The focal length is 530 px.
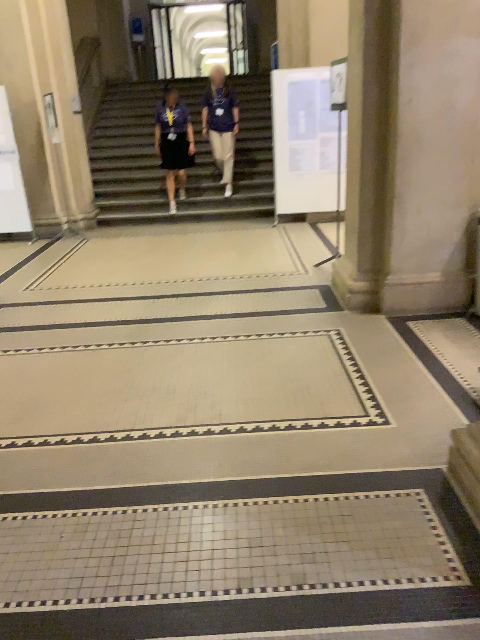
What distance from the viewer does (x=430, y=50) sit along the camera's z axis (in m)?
3.40

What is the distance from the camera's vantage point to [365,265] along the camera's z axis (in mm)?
4035

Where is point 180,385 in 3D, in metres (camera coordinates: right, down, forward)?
(-0.34, 0.42, 3.10)

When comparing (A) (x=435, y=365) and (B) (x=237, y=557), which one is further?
(A) (x=435, y=365)

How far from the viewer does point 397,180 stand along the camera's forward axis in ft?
12.0

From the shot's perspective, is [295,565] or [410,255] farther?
[410,255]

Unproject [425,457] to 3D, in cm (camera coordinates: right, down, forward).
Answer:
(81, 63, 233)

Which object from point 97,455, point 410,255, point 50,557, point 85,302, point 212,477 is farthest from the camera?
point 85,302

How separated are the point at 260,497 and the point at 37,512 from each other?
0.89m

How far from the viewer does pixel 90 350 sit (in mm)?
3668

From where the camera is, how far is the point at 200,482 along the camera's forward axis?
2.25 meters

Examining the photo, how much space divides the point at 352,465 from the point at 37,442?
150 centimetres

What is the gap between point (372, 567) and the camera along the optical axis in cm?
178

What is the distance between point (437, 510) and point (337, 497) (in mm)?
373

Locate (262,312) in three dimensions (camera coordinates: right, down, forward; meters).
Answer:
(0.18, 0.00, 4.18)

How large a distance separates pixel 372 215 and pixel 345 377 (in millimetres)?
1436

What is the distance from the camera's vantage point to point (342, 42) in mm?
4184

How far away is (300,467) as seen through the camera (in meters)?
2.31

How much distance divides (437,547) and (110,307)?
130 inches

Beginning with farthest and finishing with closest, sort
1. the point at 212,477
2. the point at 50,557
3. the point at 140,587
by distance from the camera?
the point at 212,477, the point at 50,557, the point at 140,587

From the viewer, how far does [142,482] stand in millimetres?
2273

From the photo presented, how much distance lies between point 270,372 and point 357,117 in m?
1.95

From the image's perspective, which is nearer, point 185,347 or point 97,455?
point 97,455
